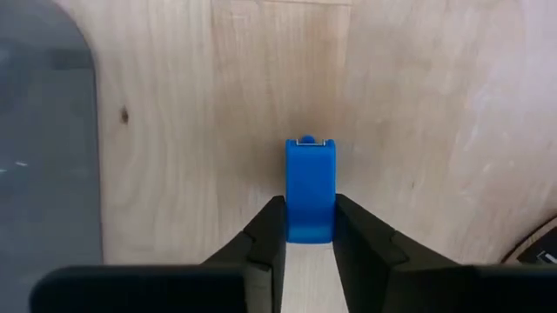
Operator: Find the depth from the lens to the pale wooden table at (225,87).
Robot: 0.103 m.
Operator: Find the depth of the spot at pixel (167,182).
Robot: 0.116 m.
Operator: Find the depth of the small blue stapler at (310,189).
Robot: 0.097 m.
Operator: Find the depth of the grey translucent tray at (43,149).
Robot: 0.110 m.
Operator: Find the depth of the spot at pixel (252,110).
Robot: 0.107 m.
